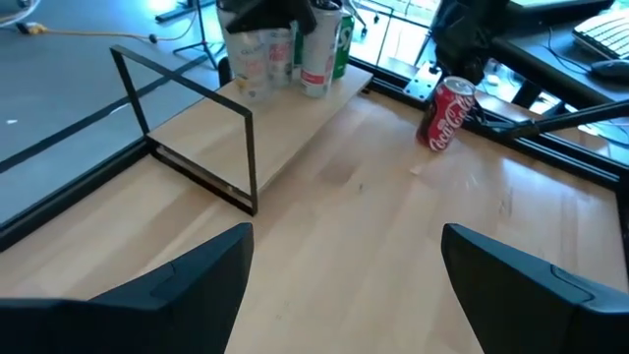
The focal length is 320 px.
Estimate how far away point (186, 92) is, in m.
1.985
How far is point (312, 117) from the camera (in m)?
0.541
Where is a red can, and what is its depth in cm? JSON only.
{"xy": [453, 101], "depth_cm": 51.2}
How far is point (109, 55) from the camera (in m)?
2.177
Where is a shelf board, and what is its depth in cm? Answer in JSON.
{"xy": [203, 132], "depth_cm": 48.6}
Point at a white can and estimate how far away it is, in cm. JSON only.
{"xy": [246, 44], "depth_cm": 45.0}
